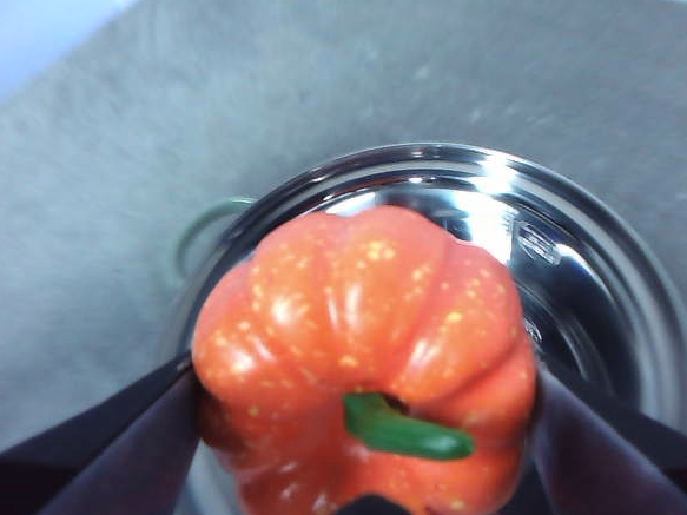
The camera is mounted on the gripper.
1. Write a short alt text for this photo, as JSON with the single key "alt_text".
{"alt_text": "A gripper holds a speckled orange-red pumpkin with a green stem over a shiny round metal container on a grey surface."}
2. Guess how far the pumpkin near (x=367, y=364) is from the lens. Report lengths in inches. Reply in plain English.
Along the camera's viewing axis, the pumpkin near (x=367, y=364) is 3.5in out.
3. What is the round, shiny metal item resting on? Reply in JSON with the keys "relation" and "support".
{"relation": "on", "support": "grey surface"}
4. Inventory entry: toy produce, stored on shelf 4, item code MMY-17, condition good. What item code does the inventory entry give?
The item code is MMY-17.
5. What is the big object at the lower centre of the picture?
It is an orange-red pumpkin, probably an artificial one, with a green stem.
